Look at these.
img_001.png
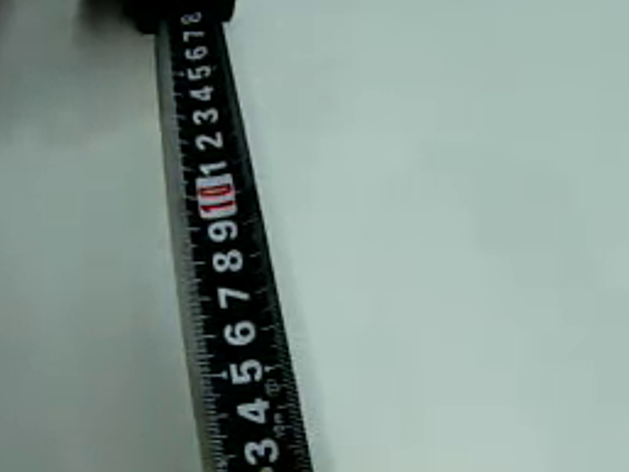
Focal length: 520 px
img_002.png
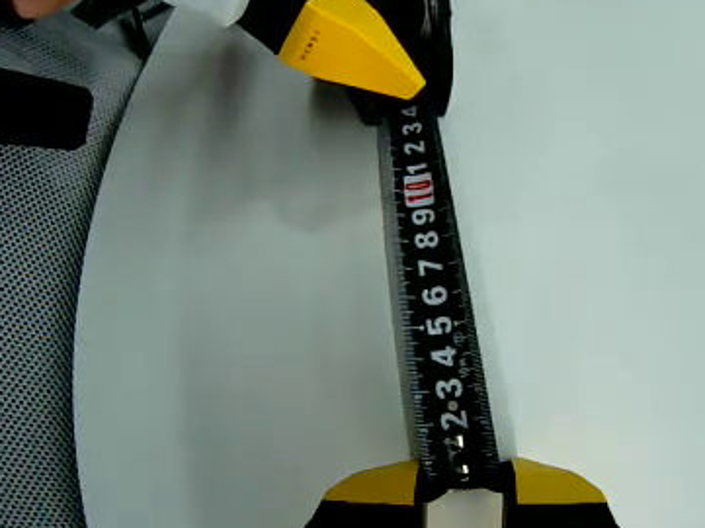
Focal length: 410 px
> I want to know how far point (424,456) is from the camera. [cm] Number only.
10.8
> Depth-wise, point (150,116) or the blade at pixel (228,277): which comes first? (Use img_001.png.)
blade at pixel (228,277)
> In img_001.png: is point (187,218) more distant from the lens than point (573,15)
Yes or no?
no
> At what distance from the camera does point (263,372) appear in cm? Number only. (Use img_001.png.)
11.9
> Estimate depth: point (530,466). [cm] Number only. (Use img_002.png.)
9.1
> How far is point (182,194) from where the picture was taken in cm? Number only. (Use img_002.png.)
19.7
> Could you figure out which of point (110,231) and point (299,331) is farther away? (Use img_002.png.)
point (110,231)
